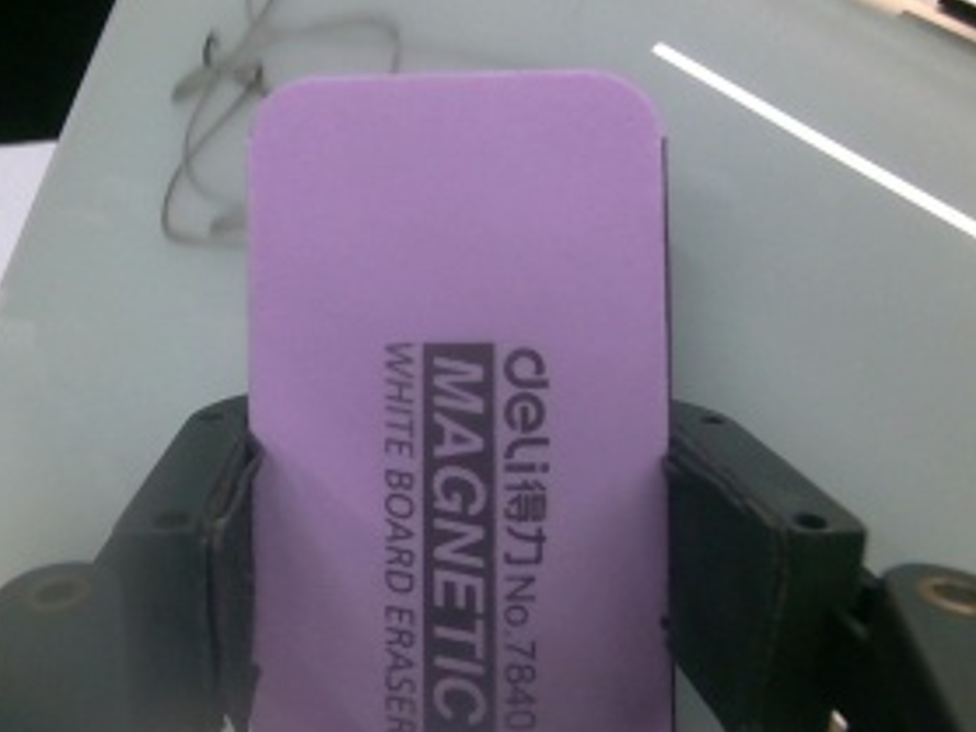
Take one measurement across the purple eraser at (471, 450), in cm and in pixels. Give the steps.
Physical size ≈ 4.6 cm
Endpoints: (264, 452), (663, 449)
Size in the image = sqrt((663 - 264)^2 + (452 - 449)^2) = 399 px
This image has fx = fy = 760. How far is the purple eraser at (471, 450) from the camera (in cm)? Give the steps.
Depth = focal length * physical size / size in the image = 760 * 4.6 / 399 = 8.8 cm
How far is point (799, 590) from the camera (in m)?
0.07
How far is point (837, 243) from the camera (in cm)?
10.2
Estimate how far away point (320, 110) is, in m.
0.09
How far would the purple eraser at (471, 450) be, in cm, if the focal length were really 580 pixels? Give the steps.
Depth = focal length * physical size / size in the image = 580 * 4.6 / 399 = 6.7 cm
